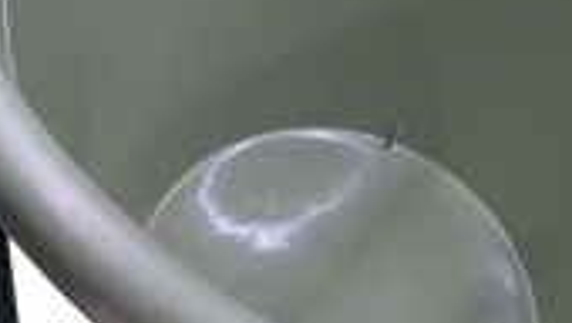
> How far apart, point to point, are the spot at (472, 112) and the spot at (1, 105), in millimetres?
171
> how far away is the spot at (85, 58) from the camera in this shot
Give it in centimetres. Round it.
18
